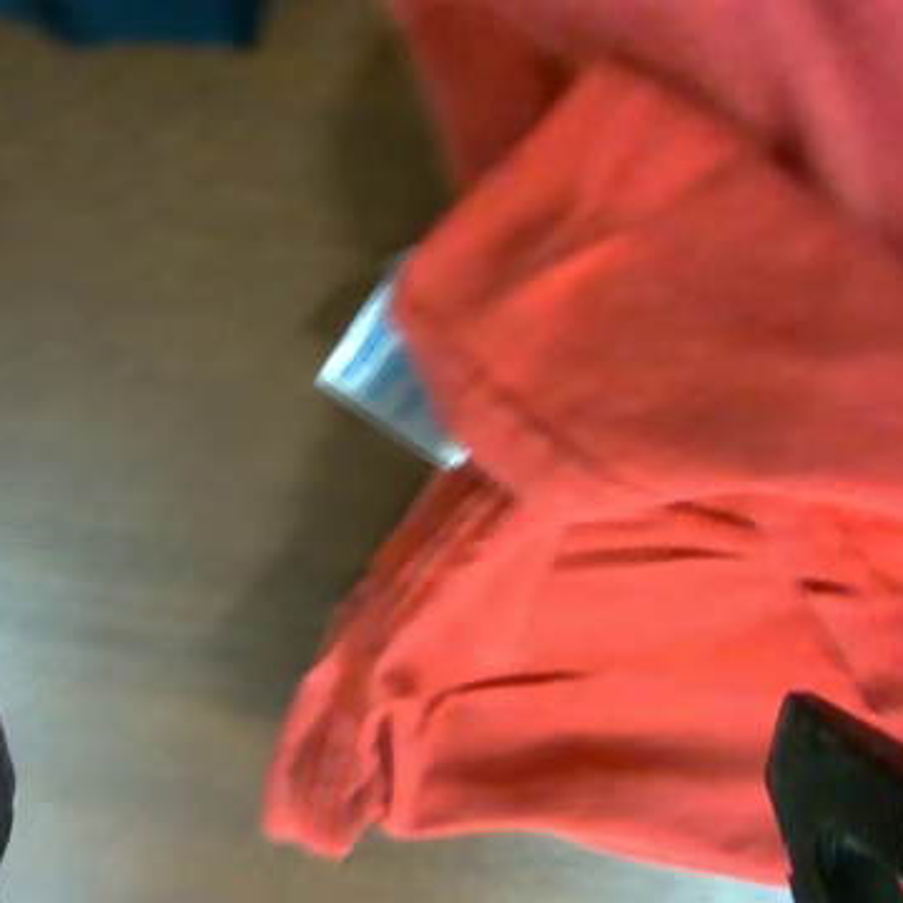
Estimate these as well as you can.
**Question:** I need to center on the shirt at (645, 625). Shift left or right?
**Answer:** right

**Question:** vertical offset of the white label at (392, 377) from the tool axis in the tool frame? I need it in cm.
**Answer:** 1.0 up

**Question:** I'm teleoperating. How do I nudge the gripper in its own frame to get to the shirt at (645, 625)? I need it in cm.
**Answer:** 6.2 right, 5.4 down, 9.1 forward

